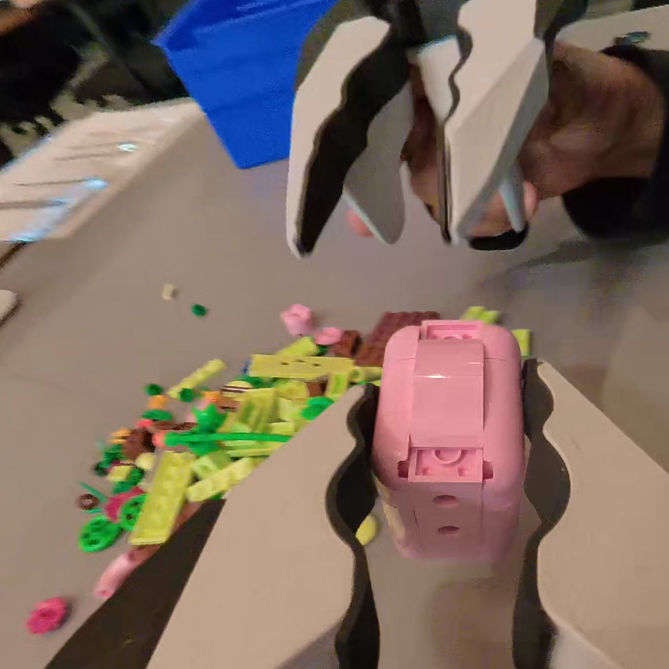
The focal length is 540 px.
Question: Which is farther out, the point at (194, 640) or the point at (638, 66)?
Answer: the point at (638, 66)

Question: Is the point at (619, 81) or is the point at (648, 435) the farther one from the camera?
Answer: the point at (619, 81)

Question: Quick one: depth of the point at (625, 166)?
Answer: approximately 273mm

